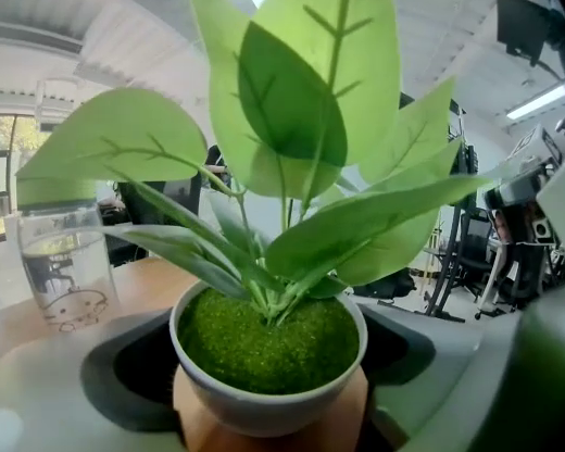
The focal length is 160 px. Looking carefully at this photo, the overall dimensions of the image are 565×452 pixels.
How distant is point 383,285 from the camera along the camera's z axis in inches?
58.08

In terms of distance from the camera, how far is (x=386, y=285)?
4.826 ft

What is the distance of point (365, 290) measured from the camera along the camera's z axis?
4.984 ft

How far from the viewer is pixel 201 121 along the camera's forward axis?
2750 mm

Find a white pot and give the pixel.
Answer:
[271,412]

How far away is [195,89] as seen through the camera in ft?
7.787

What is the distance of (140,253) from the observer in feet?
2.366
